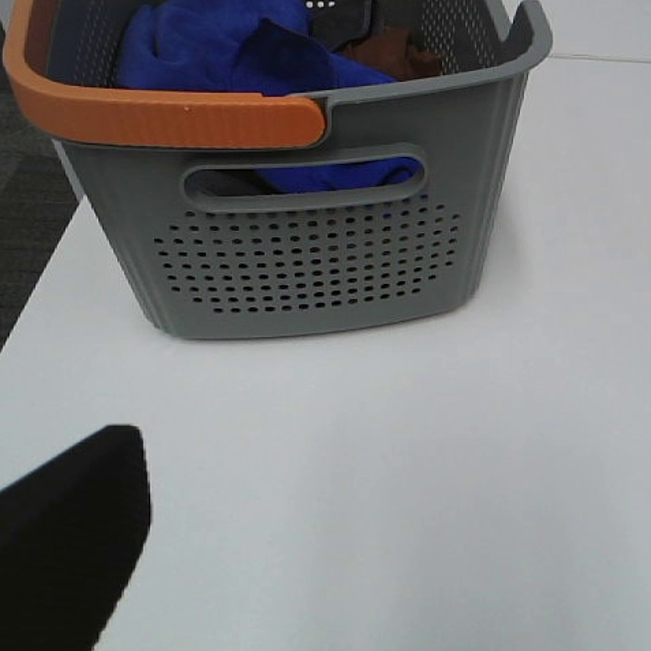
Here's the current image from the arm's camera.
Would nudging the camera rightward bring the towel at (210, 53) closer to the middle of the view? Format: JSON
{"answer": "no"}
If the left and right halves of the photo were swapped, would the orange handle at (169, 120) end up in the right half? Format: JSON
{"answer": "yes"}
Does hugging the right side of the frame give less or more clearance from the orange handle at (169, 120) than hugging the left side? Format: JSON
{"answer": "more"}
